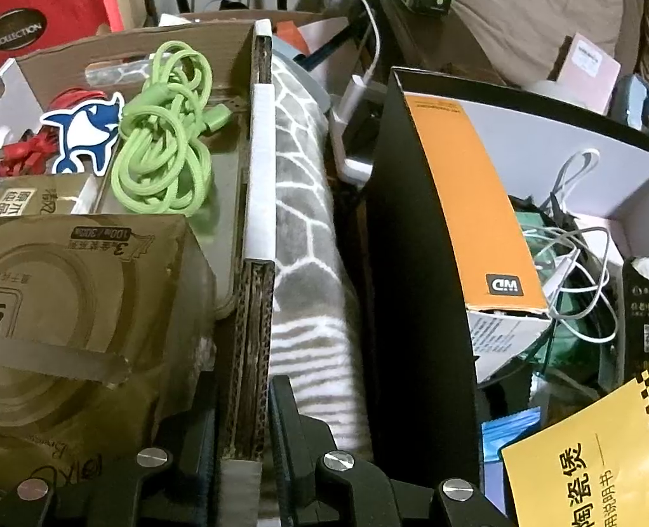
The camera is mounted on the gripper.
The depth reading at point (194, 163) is 16.6 centimetres.
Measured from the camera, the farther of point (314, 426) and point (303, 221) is point (303, 221).
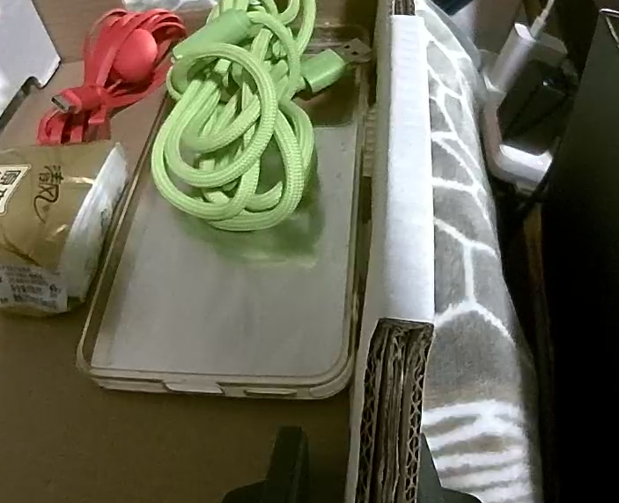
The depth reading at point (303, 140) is 15.7 centimetres.
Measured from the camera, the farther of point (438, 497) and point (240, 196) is point (240, 196).
